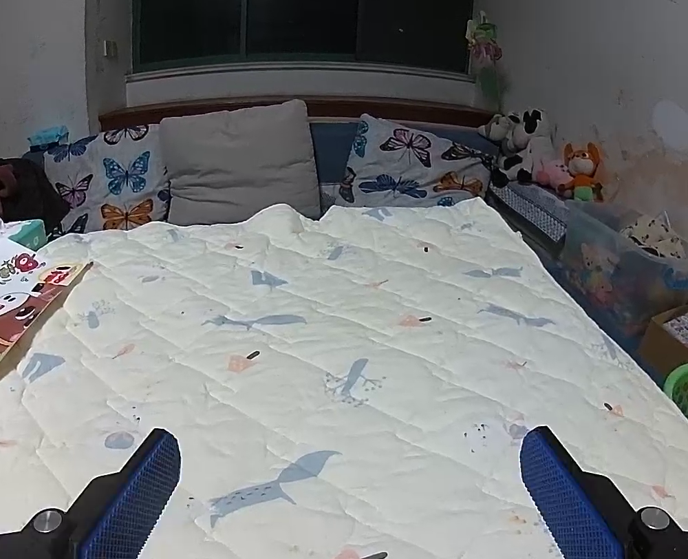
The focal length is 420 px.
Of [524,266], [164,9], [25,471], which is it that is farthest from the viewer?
[164,9]

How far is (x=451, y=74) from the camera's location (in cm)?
235.4

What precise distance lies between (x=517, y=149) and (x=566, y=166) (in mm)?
269

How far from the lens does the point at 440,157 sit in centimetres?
167.9

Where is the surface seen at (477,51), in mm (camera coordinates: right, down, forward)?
(624, -1092, 1733)

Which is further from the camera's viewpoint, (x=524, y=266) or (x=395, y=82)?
(x=395, y=82)

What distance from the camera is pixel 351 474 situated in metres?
0.265

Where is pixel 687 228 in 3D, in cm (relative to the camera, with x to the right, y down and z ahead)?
(104.8, -18.3, 97.7)

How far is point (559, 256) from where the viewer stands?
1308 millimetres

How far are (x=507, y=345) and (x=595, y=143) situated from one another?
1410 mm

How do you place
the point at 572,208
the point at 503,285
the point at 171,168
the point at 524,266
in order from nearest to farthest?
the point at 503,285, the point at 524,266, the point at 572,208, the point at 171,168

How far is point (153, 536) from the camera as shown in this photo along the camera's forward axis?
20.7 centimetres

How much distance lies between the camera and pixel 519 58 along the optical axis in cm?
182.5

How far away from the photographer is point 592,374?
36.5 cm

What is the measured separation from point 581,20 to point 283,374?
183.3 centimetres

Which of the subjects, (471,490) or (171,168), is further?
(171,168)

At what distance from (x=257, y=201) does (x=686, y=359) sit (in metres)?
1.500

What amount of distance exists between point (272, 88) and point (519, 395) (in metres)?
2.326

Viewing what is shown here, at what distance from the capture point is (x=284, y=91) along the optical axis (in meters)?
2.260

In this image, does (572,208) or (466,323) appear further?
(572,208)

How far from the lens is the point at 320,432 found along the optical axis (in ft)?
0.979

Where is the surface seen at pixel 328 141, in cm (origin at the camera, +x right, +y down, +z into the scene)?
(-6.5, -57.8, 171.1)

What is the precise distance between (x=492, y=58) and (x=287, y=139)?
106.1 cm
